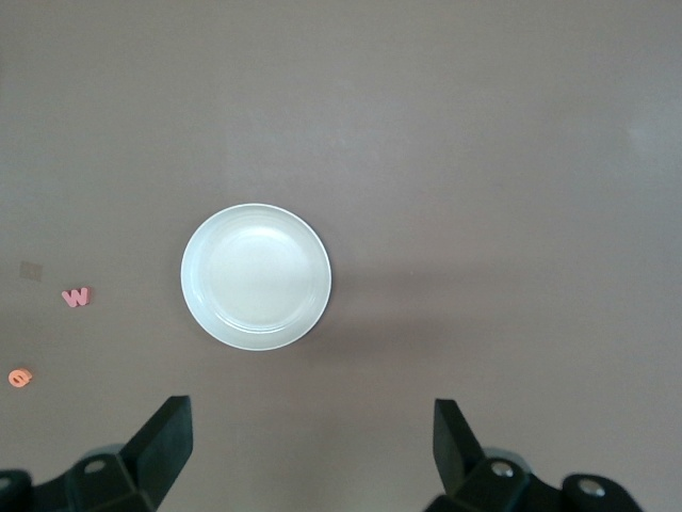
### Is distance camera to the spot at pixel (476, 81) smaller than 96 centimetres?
Yes.

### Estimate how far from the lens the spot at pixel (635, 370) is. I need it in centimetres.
Around 58.4 centimetres.

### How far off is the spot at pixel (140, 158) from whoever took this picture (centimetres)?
Around 54.6 centimetres.

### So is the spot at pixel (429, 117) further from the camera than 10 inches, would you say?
Yes.

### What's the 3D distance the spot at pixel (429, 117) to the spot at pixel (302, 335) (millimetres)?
Around 334 millimetres.

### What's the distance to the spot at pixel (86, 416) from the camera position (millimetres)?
Around 594 millimetres.

